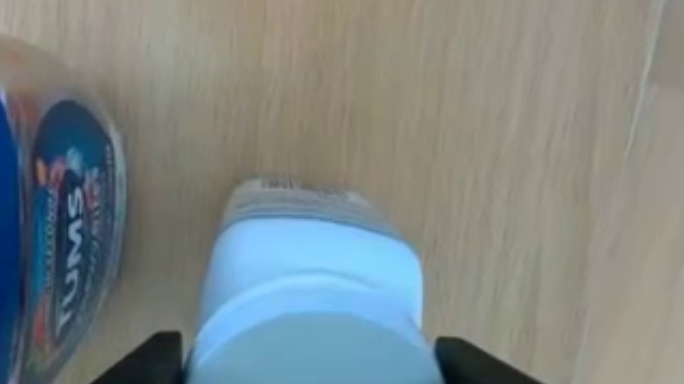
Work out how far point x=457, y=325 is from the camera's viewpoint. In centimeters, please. 18.4 cm
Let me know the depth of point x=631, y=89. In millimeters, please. 178 mm
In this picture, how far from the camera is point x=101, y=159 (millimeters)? 145 mm
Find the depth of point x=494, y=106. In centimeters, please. 17.6 cm
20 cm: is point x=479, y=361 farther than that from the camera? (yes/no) No
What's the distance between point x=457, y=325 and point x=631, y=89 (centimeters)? 7.1 cm
